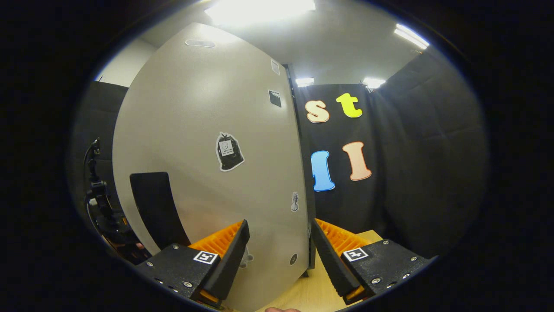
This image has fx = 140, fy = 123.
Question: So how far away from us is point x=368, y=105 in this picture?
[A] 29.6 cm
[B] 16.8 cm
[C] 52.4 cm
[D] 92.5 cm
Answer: D

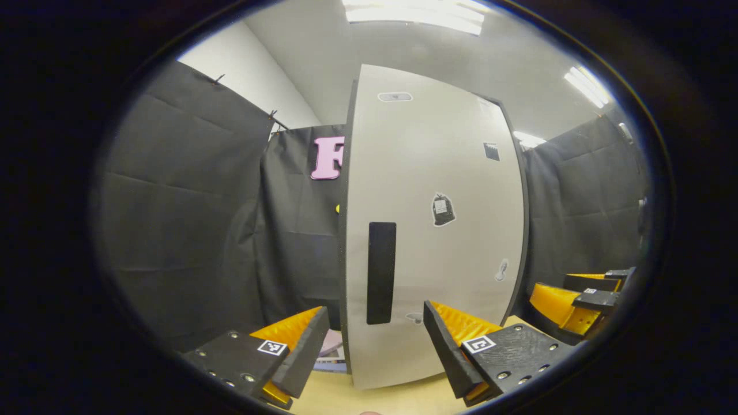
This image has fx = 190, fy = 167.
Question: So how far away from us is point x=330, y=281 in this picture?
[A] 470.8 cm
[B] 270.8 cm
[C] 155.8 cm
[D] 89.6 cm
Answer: D

